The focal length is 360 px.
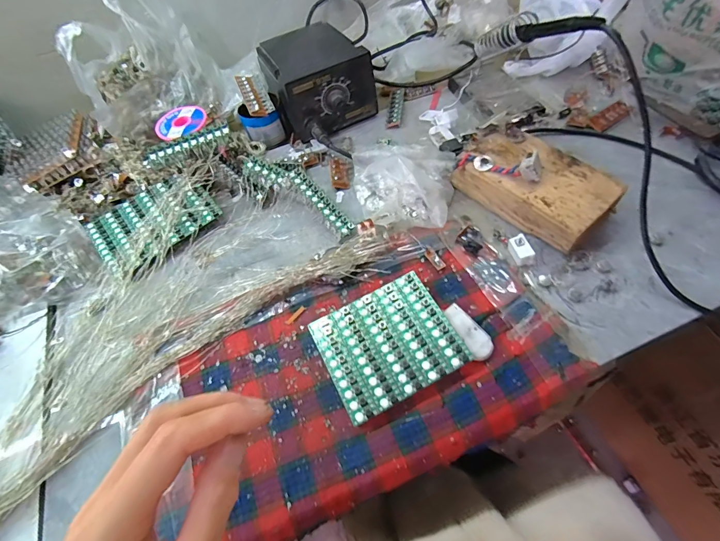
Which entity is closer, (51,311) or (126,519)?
(126,519)

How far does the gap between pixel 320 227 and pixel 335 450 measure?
0.720ft

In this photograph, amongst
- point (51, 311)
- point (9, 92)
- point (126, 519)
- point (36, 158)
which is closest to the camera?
point (126, 519)

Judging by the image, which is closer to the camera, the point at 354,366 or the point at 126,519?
the point at 126,519

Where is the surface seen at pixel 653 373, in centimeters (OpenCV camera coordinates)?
(55.9, 19.6, 68.8)

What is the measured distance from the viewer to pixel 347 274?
347 mm

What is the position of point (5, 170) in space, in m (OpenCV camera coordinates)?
(-0.444, -0.125, 0.452)

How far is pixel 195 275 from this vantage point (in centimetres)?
37.2

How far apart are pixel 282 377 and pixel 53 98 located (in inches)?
21.73

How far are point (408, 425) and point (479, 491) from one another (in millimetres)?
146

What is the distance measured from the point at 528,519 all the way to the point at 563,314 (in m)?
0.184

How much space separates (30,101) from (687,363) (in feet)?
3.617

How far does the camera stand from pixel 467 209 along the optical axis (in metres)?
0.394

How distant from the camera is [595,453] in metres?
0.951

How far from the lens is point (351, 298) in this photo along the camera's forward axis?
350mm

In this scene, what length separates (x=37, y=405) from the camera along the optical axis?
328mm

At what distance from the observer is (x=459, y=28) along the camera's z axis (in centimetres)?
55.2

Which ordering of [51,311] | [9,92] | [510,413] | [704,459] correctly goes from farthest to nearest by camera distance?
[704,459]
[9,92]
[51,311]
[510,413]

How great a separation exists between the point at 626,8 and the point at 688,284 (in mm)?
335

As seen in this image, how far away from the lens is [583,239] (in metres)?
0.362

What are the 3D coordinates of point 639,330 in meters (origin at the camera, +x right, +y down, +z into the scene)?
(0.237, 0.051, 0.307)

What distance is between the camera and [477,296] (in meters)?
0.335

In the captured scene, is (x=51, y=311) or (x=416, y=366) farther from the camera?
(x=51, y=311)
